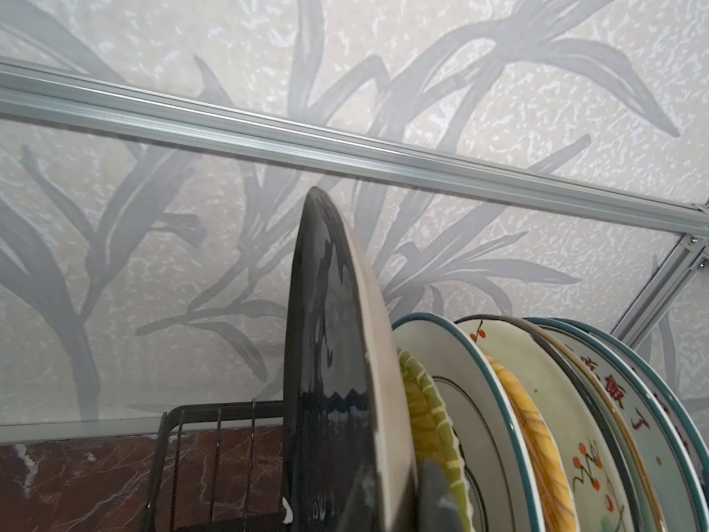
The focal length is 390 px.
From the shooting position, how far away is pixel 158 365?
1.712 feet

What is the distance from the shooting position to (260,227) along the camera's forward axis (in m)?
0.439

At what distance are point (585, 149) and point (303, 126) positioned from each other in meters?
0.344

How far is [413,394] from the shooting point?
0.626 feet

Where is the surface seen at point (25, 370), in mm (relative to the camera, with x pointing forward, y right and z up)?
(489, -370, -109)

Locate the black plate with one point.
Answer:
[329, 386]

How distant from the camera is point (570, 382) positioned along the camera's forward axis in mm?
180

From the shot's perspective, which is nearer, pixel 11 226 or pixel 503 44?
pixel 503 44

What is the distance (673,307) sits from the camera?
1.946 feet

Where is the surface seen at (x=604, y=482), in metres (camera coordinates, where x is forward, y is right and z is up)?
(0.164, 0.112, -0.090)

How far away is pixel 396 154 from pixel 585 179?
0.923 feet

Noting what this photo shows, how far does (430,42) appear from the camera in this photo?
0.355m

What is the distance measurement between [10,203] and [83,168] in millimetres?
72

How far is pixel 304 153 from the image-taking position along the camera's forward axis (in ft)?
1.180

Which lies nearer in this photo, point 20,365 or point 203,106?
point 203,106

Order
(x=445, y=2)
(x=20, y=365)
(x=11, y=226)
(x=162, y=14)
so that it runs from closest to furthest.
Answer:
(x=162, y=14)
(x=445, y=2)
(x=11, y=226)
(x=20, y=365)

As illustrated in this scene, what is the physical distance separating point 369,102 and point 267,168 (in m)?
0.119

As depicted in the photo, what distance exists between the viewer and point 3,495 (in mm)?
454
